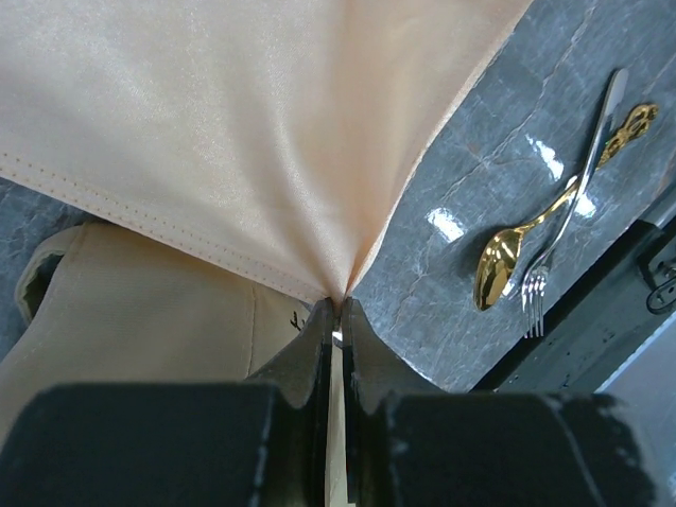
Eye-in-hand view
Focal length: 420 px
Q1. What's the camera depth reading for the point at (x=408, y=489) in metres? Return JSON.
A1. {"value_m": 0.029}

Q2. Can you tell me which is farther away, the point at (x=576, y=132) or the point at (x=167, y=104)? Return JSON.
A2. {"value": "point at (x=576, y=132)"}

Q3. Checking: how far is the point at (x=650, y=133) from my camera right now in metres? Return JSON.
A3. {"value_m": 0.258}

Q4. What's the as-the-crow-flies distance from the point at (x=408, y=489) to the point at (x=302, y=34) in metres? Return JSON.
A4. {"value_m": 0.166}

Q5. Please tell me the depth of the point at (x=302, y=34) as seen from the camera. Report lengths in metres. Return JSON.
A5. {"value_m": 0.159}

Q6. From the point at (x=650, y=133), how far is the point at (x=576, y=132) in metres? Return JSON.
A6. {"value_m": 0.065}

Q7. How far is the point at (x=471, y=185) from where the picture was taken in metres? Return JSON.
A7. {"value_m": 0.223}

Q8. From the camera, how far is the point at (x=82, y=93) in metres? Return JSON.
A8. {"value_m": 0.142}

